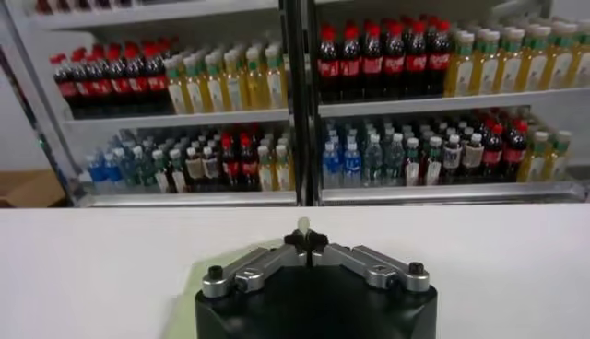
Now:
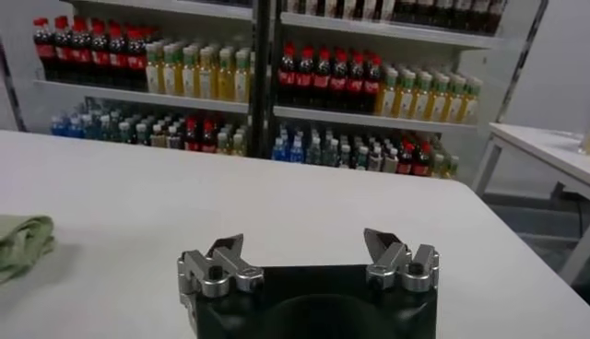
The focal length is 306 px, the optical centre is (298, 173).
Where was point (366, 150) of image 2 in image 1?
[439, 141]
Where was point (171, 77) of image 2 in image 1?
[196, 93]
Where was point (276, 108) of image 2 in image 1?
[321, 108]
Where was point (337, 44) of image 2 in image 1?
[385, 15]
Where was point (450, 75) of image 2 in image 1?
[549, 23]
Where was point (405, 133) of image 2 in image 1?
[484, 110]
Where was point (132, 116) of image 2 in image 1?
[165, 142]
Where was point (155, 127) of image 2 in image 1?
[189, 151]
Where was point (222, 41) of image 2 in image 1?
[248, 40]
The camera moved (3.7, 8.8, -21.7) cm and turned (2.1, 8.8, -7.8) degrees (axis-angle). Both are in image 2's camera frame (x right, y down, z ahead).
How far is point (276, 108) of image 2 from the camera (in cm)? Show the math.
In image 1: (321, 108)
Lens distortion: small
With the camera's turn undone = (321, 108) rotated by (-2.1, -8.8, 7.8) degrees = (282, 120)
Parallax in y = 120 - 108 = 12 px
Pixels from centre = 120 - 173 = -53 px
Depth = (focal length * move down - pixels from centre * move ahead) / parallax = (306 * 8.8 - (-53) * (-21.7)) / 12 = (2692.8 - 1150.1) / 12 = 1542.7 / 12 = 128.6 cm
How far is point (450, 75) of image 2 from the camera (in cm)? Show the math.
In image 1: (549, 23)
Lens distortion: small
With the camera's turn undone = (549, 23) rotated by (-2.1, -8.8, 7.8) degrees = (490, 80)
Parallax in x = 490 - 450 = 40 px
Pixels from centre = 490 - 298 = 192 px
Depth = (focal length * move right - pixels from centre * move ahead) / parallax = (306 * 3.7 - 192 * (-21.7)) / 40 = (1132.2 - (-4166.4)) / 40 = 5298.6 / 40 = 132.5 cm
